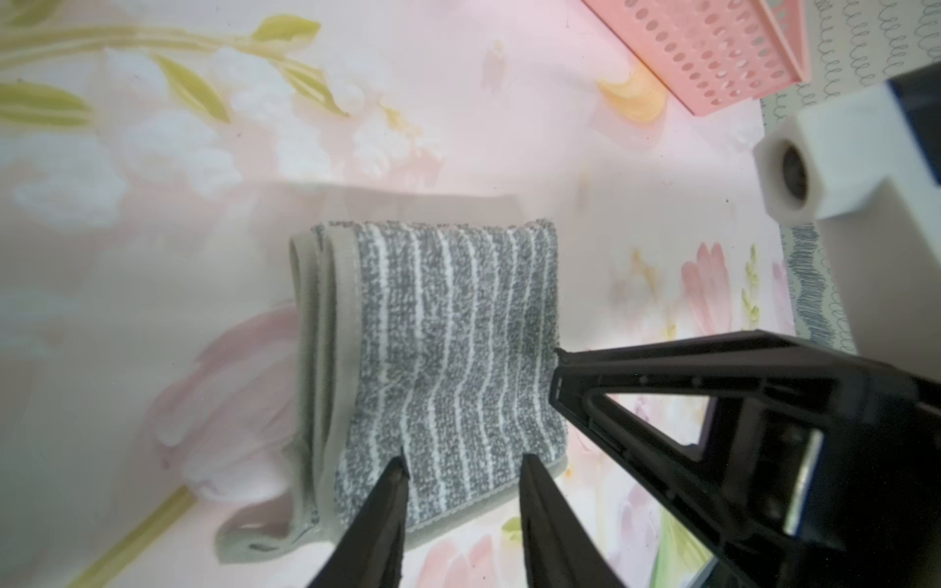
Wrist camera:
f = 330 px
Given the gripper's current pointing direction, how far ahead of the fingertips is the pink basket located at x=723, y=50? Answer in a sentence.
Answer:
The gripper's remaining advance to be level with the pink basket located at x=723, y=50 is 267 mm.
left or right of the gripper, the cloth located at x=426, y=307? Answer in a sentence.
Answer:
Relative to the gripper, the cloth located at x=426, y=307 is on the left.
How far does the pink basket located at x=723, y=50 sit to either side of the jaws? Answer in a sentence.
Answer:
Seen from the wrist camera, the pink basket located at x=723, y=50 is offset from the fingertips by 216 mm right.
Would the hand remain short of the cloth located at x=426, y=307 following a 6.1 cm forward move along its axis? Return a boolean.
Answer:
False
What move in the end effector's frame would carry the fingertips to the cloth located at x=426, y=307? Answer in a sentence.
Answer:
The hand-frame displacement from the fingertips to the cloth located at x=426, y=307 is 14 mm left, 28 mm up and 42 mm forward.
